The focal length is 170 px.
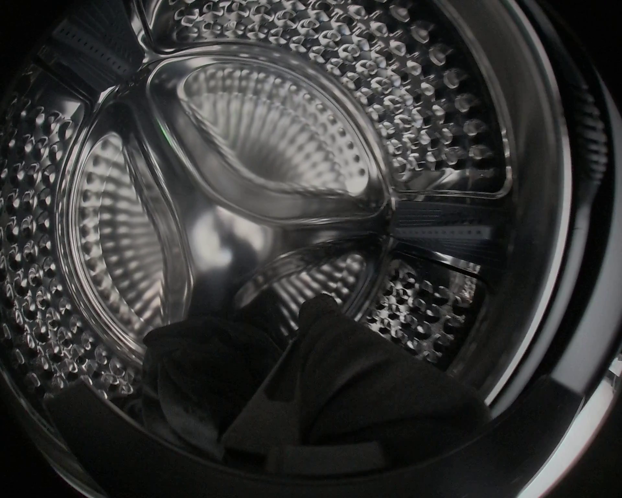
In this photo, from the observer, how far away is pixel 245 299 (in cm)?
17.6

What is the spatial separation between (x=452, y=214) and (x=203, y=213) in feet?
0.890

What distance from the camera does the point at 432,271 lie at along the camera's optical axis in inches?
8.20

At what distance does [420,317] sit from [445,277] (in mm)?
67

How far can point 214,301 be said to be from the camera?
155mm

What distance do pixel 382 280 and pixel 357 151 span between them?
0.220 m

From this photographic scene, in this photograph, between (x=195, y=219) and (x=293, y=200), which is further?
(x=293, y=200)

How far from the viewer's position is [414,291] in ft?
0.743

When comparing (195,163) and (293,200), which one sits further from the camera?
(293,200)

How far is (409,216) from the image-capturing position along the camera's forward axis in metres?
0.219

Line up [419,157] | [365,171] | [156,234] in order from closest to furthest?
[156,234] → [419,157] → [365,171]

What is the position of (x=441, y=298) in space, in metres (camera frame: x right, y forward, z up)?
(0.177, 0.187, -0.067)

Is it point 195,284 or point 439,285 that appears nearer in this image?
point 195,284

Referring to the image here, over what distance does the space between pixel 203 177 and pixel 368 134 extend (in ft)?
0.758

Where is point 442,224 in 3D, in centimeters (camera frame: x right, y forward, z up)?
(15.4, 16.5, 2.8)

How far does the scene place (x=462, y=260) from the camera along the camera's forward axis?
0.169 metres

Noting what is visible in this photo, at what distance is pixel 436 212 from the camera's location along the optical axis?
17.9 cm

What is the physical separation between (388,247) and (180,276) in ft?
0.993

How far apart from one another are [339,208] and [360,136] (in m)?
0.124

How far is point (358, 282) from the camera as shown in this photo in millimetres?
297

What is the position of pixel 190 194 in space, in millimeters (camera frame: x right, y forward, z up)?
(-118, 140, 54)

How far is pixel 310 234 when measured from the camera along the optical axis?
206 mm

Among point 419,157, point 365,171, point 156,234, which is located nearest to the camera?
point 156,234
